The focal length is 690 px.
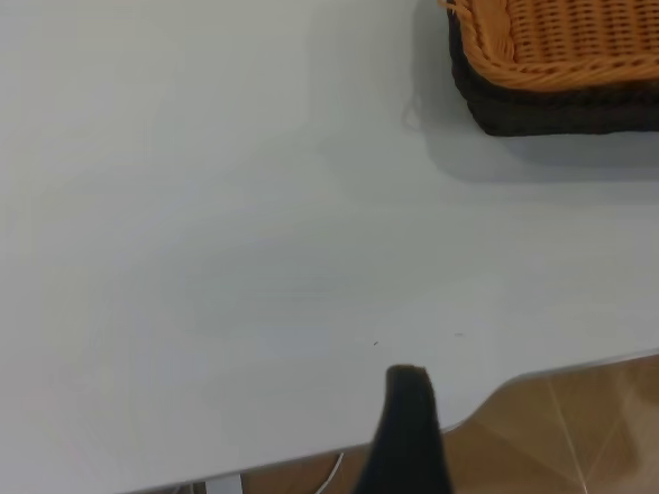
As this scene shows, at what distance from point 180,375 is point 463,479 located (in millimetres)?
857

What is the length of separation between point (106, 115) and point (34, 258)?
13.2 centimetres

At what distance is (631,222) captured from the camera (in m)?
0.52

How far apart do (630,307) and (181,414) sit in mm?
324

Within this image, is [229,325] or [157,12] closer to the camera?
[229,325]

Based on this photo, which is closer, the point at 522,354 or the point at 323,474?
the point at 522,354

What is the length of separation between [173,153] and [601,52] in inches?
13.60

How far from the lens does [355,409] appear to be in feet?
1.53

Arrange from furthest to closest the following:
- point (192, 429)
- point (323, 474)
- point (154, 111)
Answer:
point (323, 474) → point (154, 111) → point (192, 429)

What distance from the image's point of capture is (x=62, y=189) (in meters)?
0.54

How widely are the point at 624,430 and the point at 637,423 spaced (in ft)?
0.09

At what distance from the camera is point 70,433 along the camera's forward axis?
1.525ft

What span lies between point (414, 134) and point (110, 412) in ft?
1.01

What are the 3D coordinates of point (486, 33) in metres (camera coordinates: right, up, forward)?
(0.109, 0.148, 0.481)

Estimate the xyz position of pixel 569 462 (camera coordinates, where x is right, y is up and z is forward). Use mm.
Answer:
(422, -379, 1211)

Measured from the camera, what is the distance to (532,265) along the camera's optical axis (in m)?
0.51

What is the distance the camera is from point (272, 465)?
18.07 inches

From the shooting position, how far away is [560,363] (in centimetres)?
47.7

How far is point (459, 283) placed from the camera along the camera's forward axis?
1.648 ft

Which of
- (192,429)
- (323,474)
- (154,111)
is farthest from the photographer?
(323,474)

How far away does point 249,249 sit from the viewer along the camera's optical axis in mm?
517

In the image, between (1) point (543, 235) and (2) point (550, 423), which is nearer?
(1) point (543, 235)

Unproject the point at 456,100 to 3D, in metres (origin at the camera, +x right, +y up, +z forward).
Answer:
(0.104, 0.120, 0.566)
